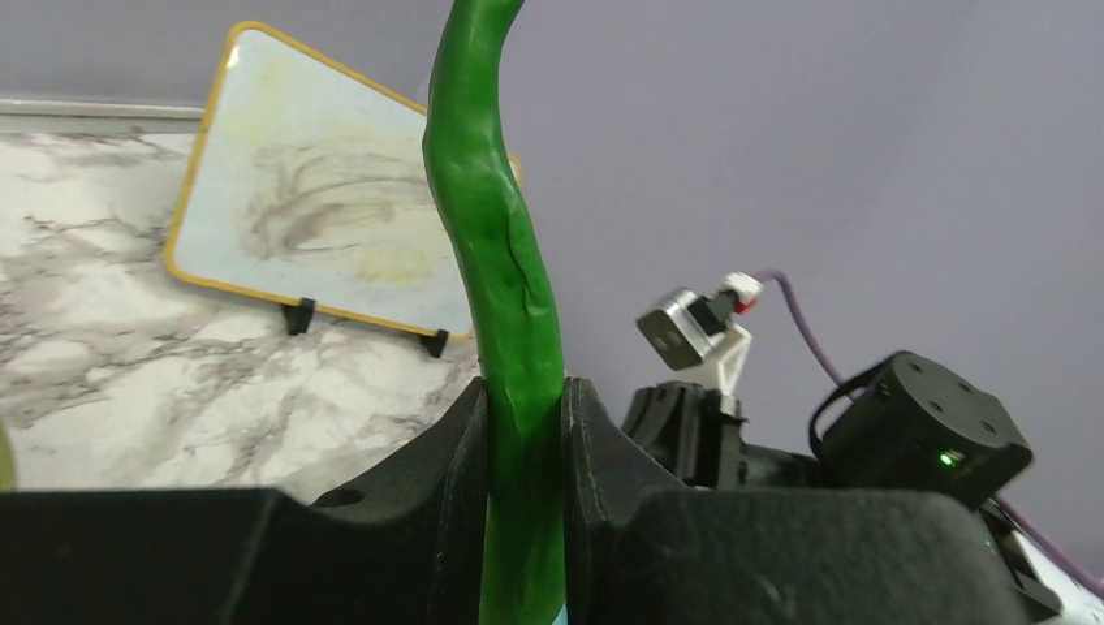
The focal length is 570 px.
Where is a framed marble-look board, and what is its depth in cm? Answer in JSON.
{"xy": [309, 222], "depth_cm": 49.2}
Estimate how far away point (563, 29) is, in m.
0.710
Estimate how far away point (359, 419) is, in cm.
51.2
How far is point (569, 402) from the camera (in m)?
0.118
